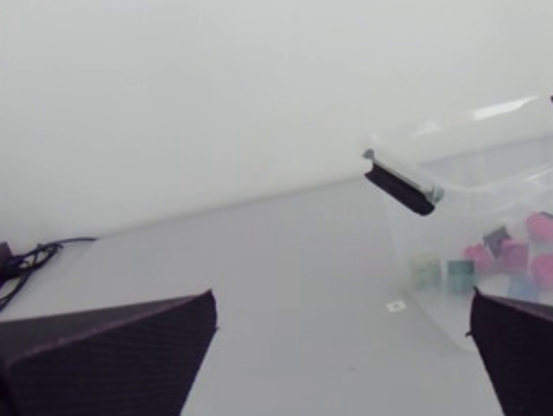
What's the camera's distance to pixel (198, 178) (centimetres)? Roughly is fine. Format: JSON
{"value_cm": 76}
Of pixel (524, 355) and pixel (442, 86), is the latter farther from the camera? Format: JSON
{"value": true}
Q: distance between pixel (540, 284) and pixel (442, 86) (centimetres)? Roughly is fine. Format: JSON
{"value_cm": 49}
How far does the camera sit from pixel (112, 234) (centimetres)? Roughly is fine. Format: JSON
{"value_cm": 79}
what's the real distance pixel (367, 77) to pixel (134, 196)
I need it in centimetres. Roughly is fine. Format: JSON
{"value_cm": 48}
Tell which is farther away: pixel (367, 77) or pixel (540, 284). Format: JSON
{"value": "pixel (367, 77)"}
